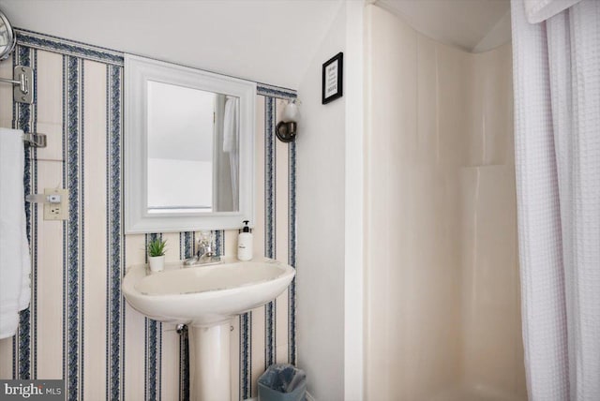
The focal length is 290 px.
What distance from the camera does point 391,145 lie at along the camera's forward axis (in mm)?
1281

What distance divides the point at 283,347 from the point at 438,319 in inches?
32.9

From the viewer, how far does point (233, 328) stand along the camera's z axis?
1.47 meters

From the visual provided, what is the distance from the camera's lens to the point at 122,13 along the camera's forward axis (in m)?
1.13

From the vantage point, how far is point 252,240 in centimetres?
147

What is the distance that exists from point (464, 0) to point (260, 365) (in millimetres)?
2095

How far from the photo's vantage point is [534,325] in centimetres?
72

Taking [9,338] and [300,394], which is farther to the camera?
[300,394]

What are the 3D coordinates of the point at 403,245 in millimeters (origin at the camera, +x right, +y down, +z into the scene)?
(479, 206, 1337)

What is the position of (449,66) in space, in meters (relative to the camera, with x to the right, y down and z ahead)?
(0.78, -0.70, 1.51)

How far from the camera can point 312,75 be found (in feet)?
4.83

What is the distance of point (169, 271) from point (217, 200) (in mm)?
396

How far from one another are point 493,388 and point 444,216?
3.09 feet

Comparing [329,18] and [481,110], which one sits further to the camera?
[481,110]

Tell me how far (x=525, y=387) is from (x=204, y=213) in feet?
5.83

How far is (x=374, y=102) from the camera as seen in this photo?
1236 mm

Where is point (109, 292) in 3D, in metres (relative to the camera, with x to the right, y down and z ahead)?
(-0.79, 0.38, 1.20)

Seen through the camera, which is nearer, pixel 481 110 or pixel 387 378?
pixel 387 378

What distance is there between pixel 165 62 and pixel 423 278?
1581 millimetres

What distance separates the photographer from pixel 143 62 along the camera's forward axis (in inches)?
49.3

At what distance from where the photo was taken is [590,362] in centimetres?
63
